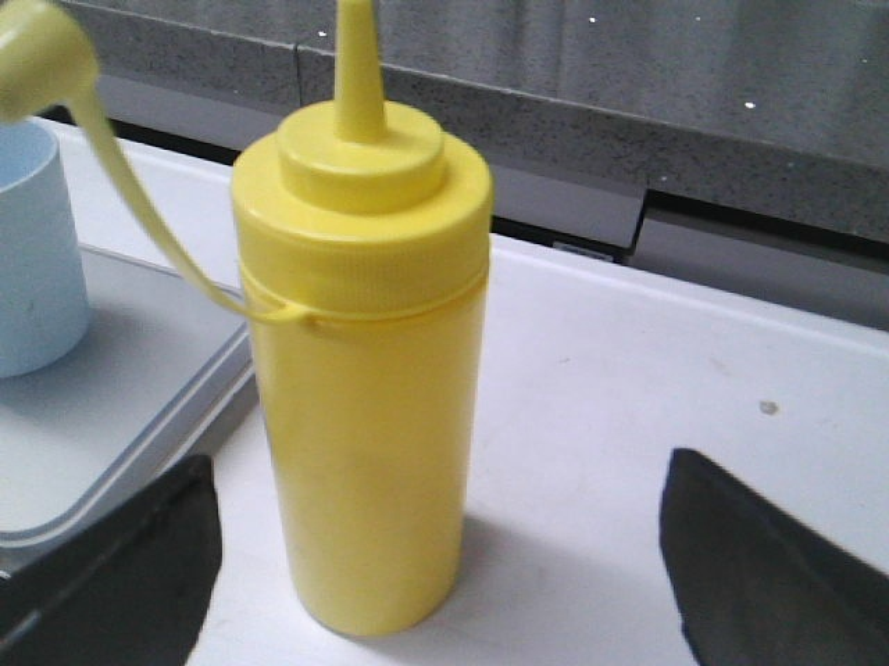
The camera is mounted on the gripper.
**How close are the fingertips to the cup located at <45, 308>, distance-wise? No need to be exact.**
21 cm

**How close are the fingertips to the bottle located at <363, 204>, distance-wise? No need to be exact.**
6 cm

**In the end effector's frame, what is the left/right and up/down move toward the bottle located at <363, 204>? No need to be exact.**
left: 2 cm, up: 4 cm

